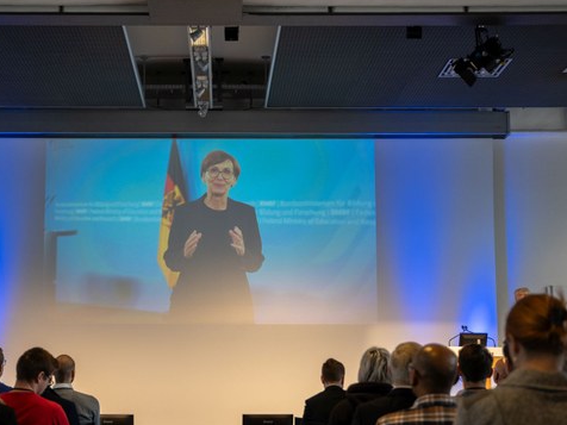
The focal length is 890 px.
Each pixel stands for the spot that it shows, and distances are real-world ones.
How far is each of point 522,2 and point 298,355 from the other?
4.93m

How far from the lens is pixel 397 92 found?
31.5 ft

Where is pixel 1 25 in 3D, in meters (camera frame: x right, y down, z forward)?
(-2.30, -1.53, 7.15)

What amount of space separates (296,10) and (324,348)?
4659 mm

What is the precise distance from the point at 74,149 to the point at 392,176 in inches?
149

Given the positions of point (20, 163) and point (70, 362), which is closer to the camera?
point (70, 362)

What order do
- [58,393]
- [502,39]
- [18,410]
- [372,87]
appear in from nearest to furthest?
1. [18,410]
2. [58,393]
3. [502,39]
4. [372,87]

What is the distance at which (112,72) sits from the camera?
874 centimetres

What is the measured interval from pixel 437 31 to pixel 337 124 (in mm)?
2946

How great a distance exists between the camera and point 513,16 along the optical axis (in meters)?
7.03

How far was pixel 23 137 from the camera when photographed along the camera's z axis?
34.1 feet

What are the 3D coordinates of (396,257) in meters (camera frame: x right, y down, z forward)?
(1.32, 0.53, 10.56)

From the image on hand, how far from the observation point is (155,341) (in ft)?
33.3

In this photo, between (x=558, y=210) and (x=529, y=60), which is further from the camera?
(x=558, y=210)

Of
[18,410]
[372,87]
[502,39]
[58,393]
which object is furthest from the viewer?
[372,87]

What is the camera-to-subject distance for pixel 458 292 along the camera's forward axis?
10.5m

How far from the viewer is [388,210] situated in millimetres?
10634

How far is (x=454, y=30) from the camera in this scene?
7.63 meters

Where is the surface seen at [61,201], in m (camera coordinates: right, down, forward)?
(-2.61, -0.13, 10.27)

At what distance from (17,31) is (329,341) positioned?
503cm

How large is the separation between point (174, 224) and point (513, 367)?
25.8 feet

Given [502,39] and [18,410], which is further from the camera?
[502,39]

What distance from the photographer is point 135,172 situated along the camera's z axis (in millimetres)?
10358
